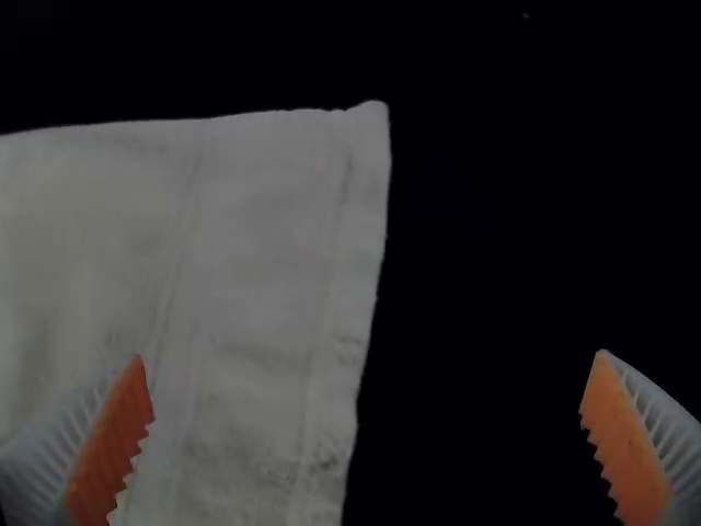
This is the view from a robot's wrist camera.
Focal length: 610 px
In the actual world, the spot at pixel column 161, row 425 is how far from the spot at pixel column 318, row 117? -> 5.9 inches.
Compute the depth of the spot at pixel column 318, row 117 in camera coordinates. -> 10.5 inches.
Camera-to-spot at pixel column 231, row 203 range? -> 10.0 inches.
Report the depth value at the spot at pixel column 194, row 187. -> 10.3 inches.
From where this photo was taken, how far away is the spot at pixel column 387, row 116? -> 10.2 inches.
distance from camera to the spot at pixel column 161, row 425? -> 8.6 inches.
distance from camera to the spot at pixel column 335, row 390? -> 8.5 inches.
What's the distance from my viewpoint to the spot at pixel column 103, row 347? -> 9.4 inches.
